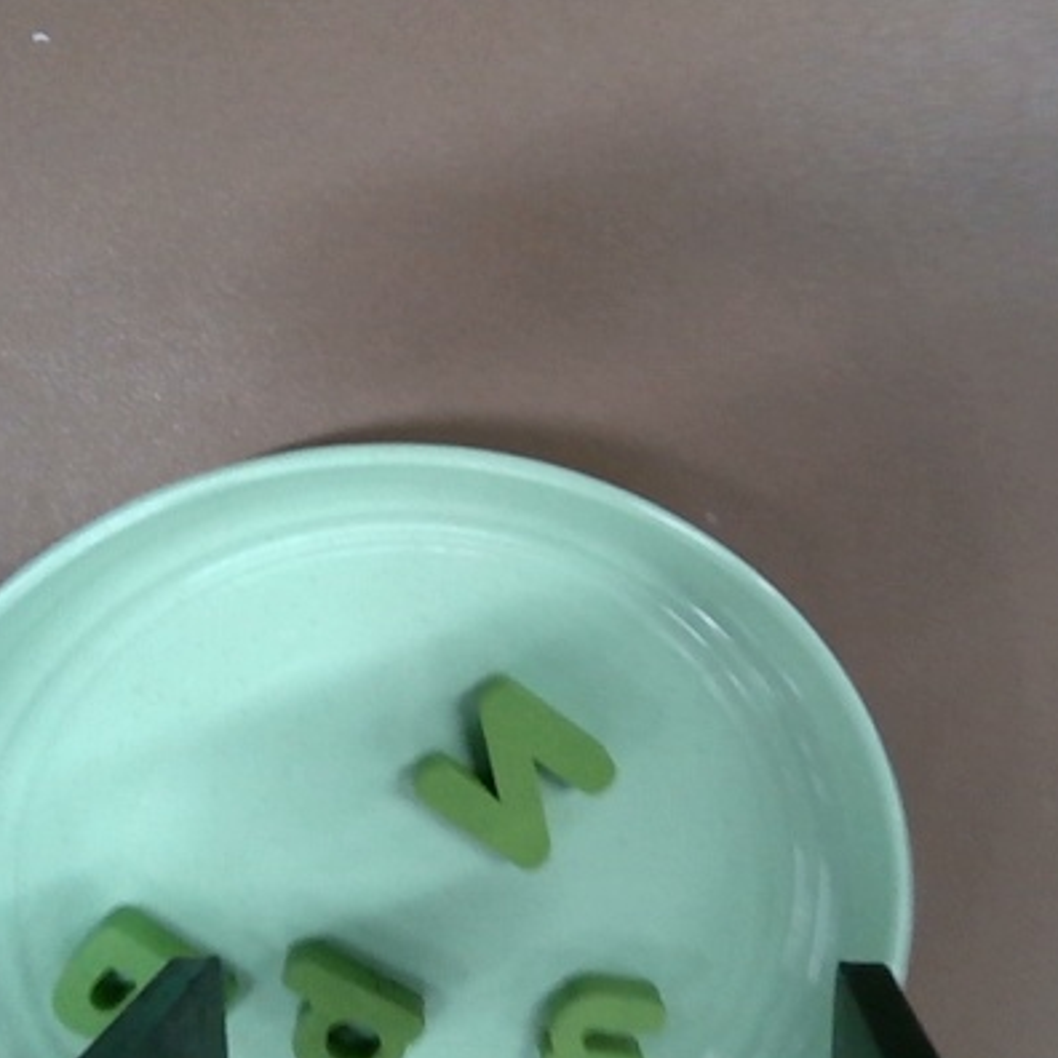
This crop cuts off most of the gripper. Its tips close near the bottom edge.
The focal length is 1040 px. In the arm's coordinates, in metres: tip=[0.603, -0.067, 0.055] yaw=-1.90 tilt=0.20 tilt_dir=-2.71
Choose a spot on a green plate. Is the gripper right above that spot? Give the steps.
Green plate: at (177, 725)
Where the gripper would land: (506, 860)
Gap right in the picture ≈ -0.063 m
Gap up in the picture ≈ 0.035 m
Picture right, in the arm's axes = (cos(yaw), sin(yaw)) = (cos(-1.90), sin(-1.90)) = (-0.323, -0.946)
Picture up, in the arm's axes = (-sin(yaw), cos(yaw)) = (0.946, -0.323)
Move = gap right · picture right + gap up · picture up = -0.063 · (-0.323, -0.946) + 0.035 · (0.946, -0.323) = (0.053, 0.048) m
Target = tip + move = (0.603, -0.067) + (0.053, 0.048) = (0.656, -0.019) m
Distance to move = √(0.053² + 0.048²) = 0.072 m
Lined up (within 0.02 m)? 0.072 ≥ 0.02, so no
